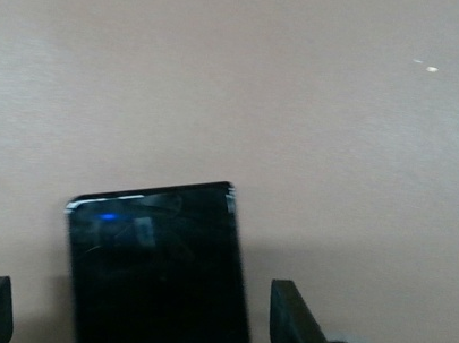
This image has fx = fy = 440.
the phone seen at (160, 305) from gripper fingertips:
1.3 centimetres
